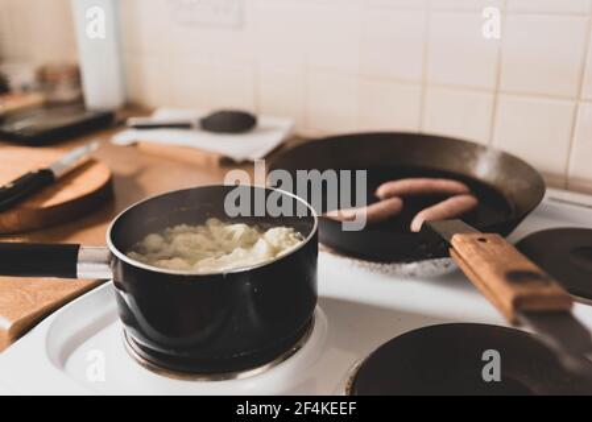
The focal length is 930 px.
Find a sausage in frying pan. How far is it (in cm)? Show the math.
Pixel: (444, 211)
Opposite edges: (412, 224), (476, 198)
Size in pixels = sqrt((476 - 412)^2 + (224 - 198)^2) = 69 px
True size ≈ 7.0 cm
Distance = focal length * true size / size in pixels = 930 * 7.0 / 69 = 94.3 cm
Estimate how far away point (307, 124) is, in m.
1.289
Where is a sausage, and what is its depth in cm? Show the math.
Pixel: (421, 187)
Opposite edges: (376, 191), (467, 186)
Size in pixels = sqrt((467 - 376)^2 + (191 - 186)^2) = 91 px
True size ≈ 9.8 cm
Distance = focal length * true size / size in pixels = 930 * 9.8 / 91 = 100.2 cm
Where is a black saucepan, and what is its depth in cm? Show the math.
Pixel: (418, 160)
Opposite edges: (270, 168), (542, 191)
Size in pixels = sqrt((542 - 270)^2 + (191 - 168)^2) = 273 px
True size ≈ 31.2 cm
Distance = focal length * true size / size in pixels = 930 * 31.2 / 273 = 106.3 cm
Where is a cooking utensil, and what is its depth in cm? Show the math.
Pixel: (205, 123)
Opposite edges: (127, 124), (256, 121)
Size in pixels = sqrt((256 - 127)^2 + (124 - 121)^2) = 129 px
True size ≈ 17.1 cm
Distance = focal length * true size / size in pixels = 930 * 17.1 / 129 = 123.3 cm
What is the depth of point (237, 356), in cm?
76.3
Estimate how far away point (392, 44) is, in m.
1.150
